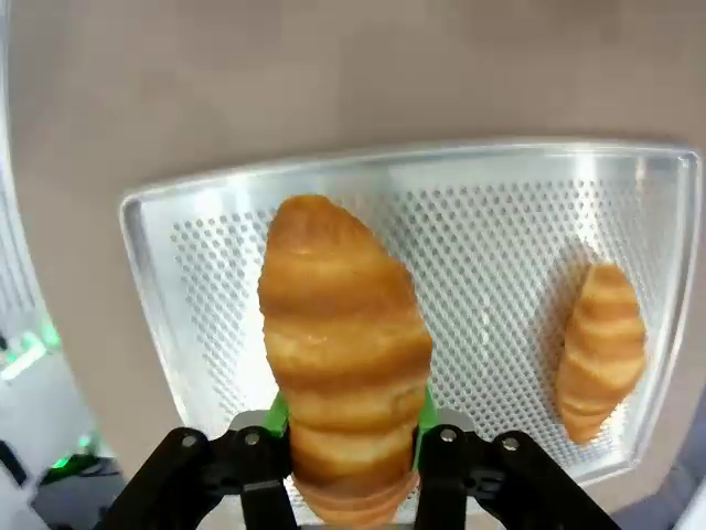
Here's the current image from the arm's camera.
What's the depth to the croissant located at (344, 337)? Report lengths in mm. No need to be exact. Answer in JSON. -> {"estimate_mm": 100}
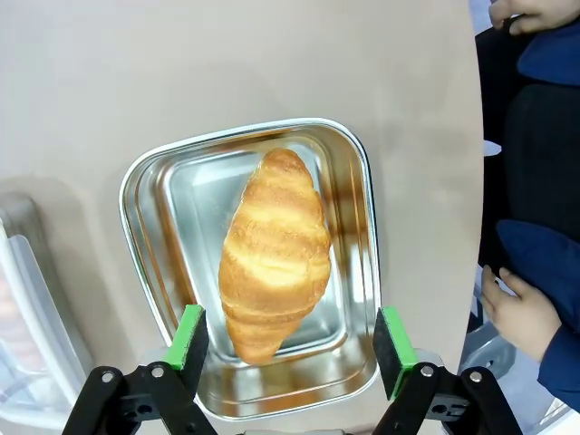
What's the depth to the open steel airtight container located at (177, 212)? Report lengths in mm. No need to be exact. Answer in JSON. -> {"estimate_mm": 205}
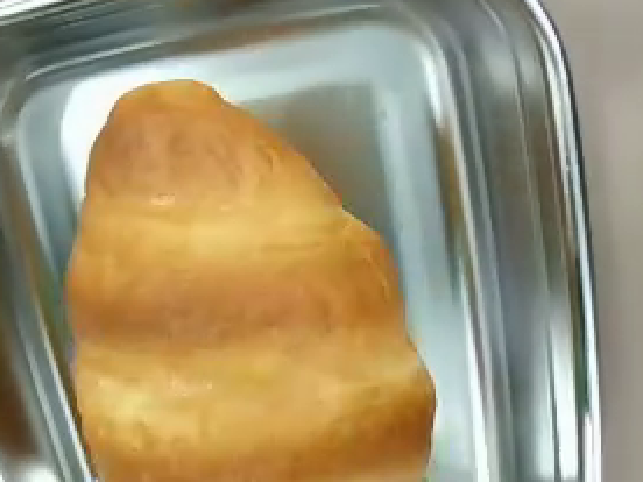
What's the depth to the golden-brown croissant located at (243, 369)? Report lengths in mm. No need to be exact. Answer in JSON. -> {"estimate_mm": 101}
